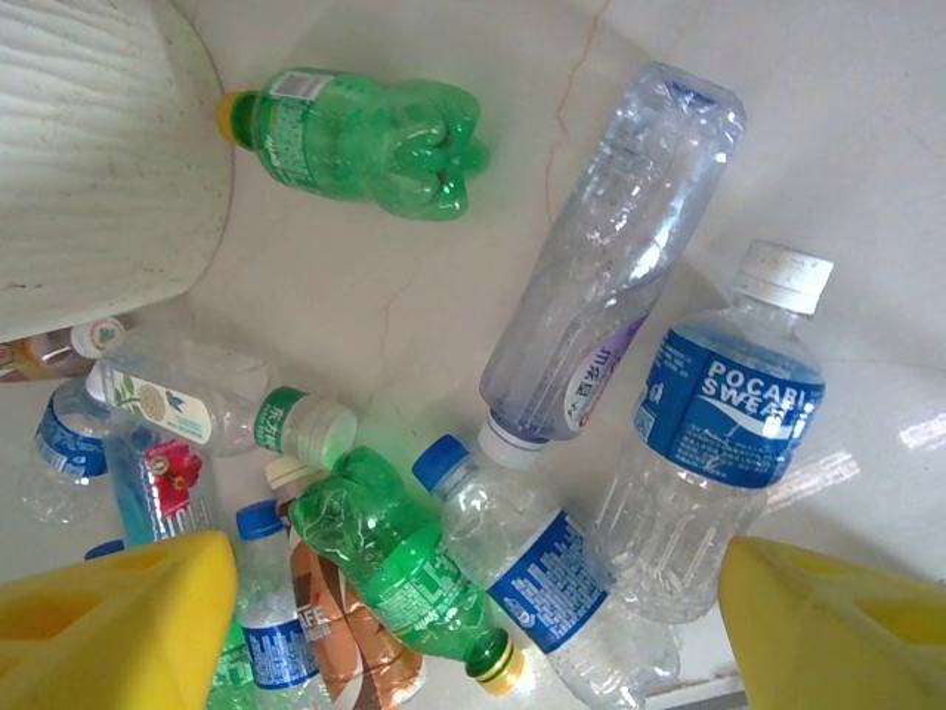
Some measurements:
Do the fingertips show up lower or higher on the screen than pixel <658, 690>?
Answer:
Higher
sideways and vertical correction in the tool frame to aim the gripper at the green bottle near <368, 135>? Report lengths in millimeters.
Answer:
48 millimeters to the left, 44 millimeters up
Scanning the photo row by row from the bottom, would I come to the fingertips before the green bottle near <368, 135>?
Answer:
Yes
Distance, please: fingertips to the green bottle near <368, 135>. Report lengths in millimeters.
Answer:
Roughly 210 millimeters
